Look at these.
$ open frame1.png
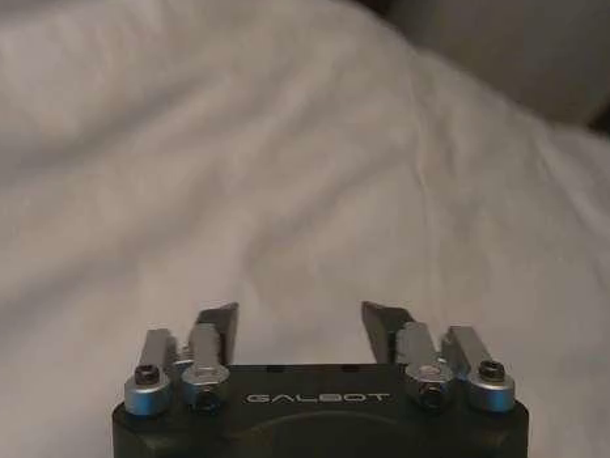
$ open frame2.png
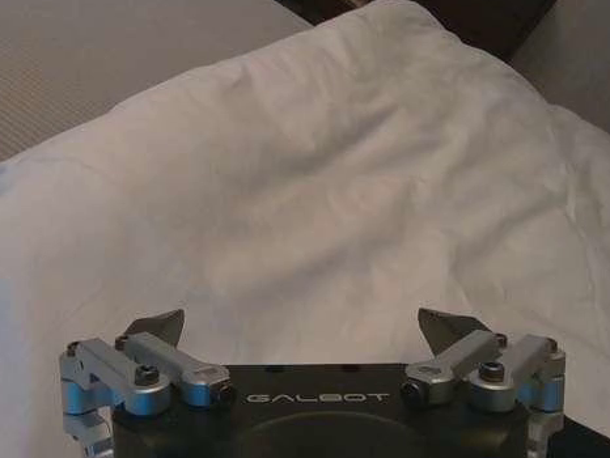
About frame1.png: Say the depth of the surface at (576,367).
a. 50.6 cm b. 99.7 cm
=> a
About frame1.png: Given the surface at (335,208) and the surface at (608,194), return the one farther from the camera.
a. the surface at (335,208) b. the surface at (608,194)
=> b
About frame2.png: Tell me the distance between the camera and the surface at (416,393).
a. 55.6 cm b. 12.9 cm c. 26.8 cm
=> b
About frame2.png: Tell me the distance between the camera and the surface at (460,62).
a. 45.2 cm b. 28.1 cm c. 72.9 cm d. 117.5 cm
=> d
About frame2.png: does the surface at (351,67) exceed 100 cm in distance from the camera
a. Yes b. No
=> b
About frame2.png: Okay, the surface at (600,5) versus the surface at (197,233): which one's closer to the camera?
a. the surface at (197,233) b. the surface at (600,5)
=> a
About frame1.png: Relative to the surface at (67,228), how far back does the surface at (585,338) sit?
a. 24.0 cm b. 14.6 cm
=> a
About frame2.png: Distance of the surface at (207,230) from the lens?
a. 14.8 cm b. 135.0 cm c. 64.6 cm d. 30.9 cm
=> d
